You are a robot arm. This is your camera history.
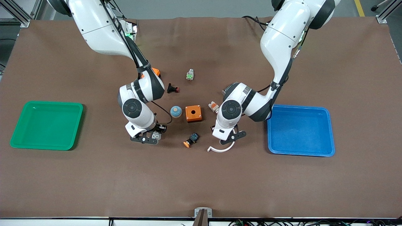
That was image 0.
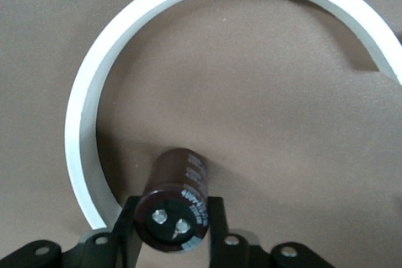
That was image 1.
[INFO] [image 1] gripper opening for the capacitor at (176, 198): 2.7 centimeters
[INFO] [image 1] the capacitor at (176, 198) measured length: 4.8 centimeters
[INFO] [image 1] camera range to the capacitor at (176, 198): 12.9 centimeters
